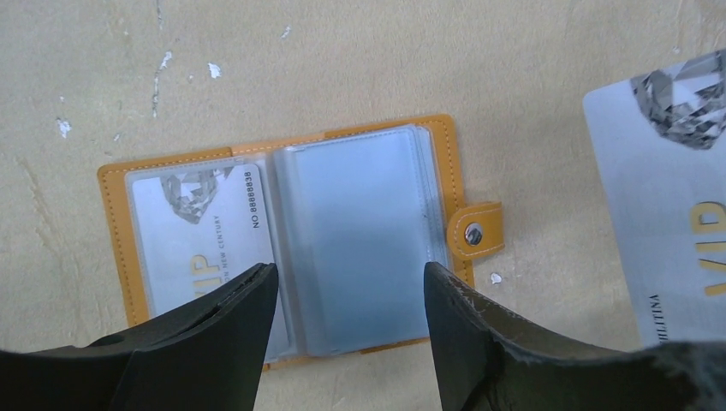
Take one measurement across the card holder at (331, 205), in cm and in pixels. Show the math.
Actual span ~ 17.4 cm
Opposite edges: (120, 276), (500, 218)
Span in pixels = sqrt((500 - 120)**2 + (276 - 218)**2) = 384 px
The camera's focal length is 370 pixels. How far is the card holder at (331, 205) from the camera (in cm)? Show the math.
Depth = focal length * actual span / span in pixels = 370 * 17.4 / 384 = 16.8 cm
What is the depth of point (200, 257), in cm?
16.0
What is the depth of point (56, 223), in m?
0.164
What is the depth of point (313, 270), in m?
0.163
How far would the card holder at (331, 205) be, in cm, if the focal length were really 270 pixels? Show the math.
Depth = focal length * actual span / span in pixels = 270 * 17.4 / 384 = 12.2 cm
